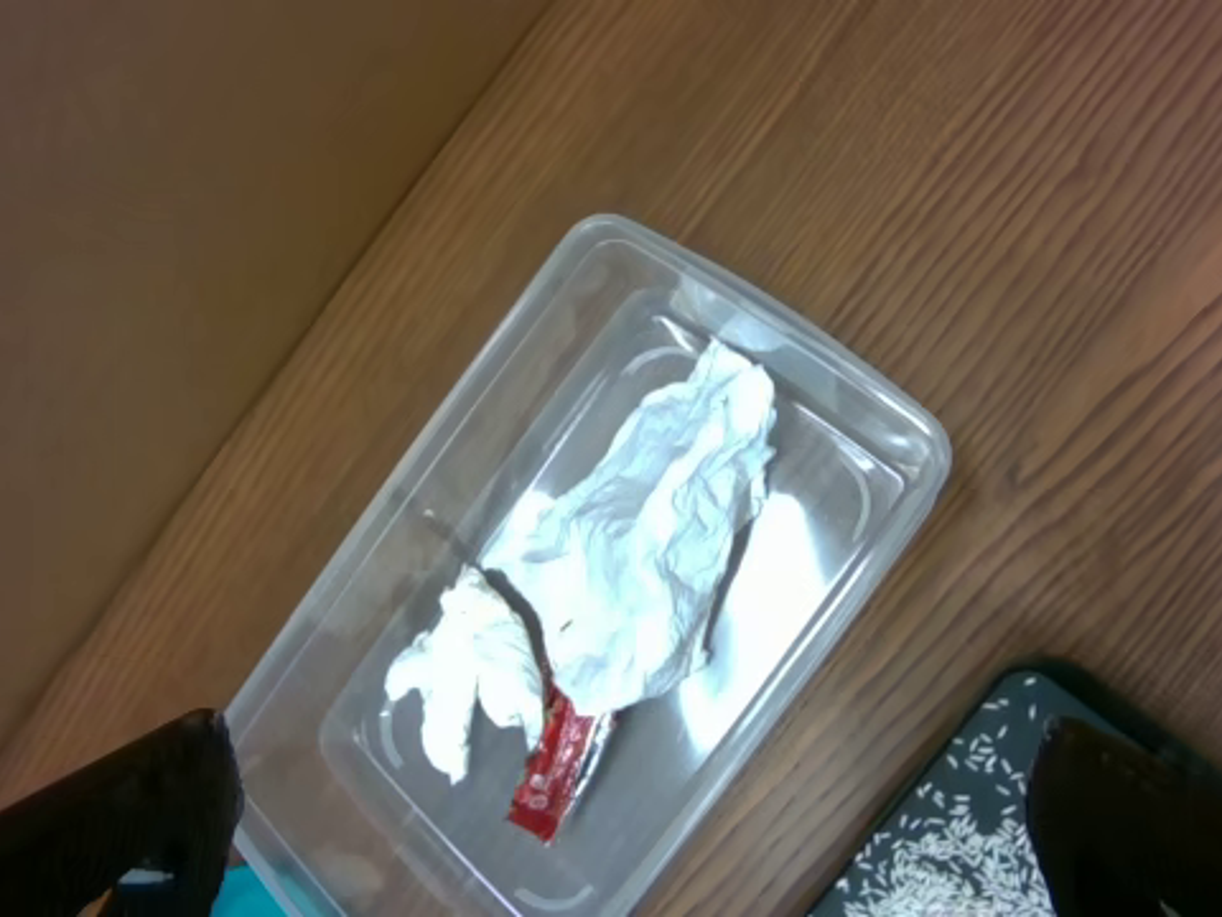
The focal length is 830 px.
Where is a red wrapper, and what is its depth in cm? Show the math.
Position in the image: (561, 765)
Edge pixels: (534, 833), (578, 716)
Apparent size = sqrt((578 - 534)**2 + (833 - 716)**2) = 125 px
True size ~ 5.6 cm
Distance from the camera = focal length * true size / apparent size = 830 * 5.6 / 125 = 37.2 cm
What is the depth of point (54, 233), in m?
0.371
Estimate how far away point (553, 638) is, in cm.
41.1
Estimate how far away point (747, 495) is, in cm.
40.2
